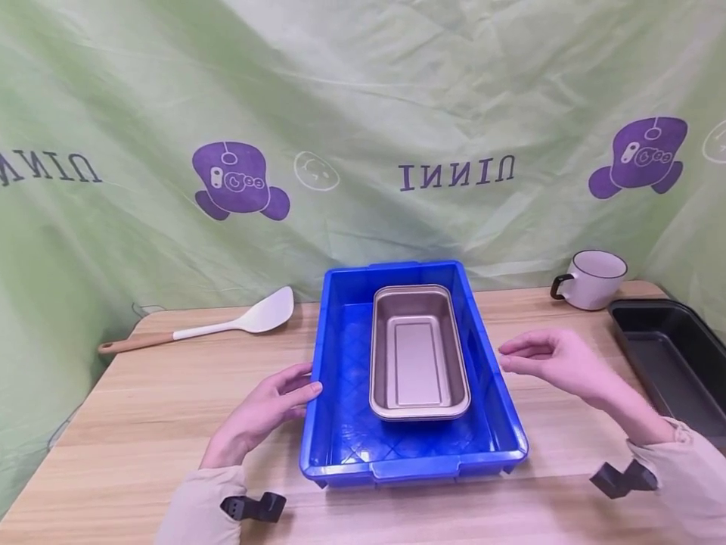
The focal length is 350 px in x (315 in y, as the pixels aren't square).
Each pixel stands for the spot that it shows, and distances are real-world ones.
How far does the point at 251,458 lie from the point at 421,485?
22.1cm

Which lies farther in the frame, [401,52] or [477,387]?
[477,387]

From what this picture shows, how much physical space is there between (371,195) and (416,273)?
0.17 meters

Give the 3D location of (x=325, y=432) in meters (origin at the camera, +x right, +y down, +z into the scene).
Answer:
(-0.049, 0.238, 0.477)

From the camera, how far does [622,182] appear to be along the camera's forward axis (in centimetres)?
53.0

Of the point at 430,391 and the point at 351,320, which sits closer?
the point at 430,391

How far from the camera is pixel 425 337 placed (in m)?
0.58

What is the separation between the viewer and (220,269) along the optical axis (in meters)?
0.66

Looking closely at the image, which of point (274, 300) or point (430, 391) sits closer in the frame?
point (430, 391)

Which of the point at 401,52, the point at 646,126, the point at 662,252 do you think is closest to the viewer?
the point at 401,52

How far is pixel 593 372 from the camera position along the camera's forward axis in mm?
321

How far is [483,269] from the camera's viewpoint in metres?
0.64

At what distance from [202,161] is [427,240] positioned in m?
0.37

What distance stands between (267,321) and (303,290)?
0.09m

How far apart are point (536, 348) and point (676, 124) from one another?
0.43 metres

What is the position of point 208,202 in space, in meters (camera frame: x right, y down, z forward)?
(-0.233, -0.117, 0.555)

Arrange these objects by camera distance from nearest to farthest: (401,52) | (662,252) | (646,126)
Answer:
(401,52)
(646,126)
(662,252)

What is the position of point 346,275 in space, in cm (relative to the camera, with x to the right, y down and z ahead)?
(-3.0, 0.6, 64.4)

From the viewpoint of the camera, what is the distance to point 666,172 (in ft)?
1.67

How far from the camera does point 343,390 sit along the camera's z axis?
54.0 cm

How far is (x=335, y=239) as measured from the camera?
1.996ft

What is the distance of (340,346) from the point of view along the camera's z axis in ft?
2.01

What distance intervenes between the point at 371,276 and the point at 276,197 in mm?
215
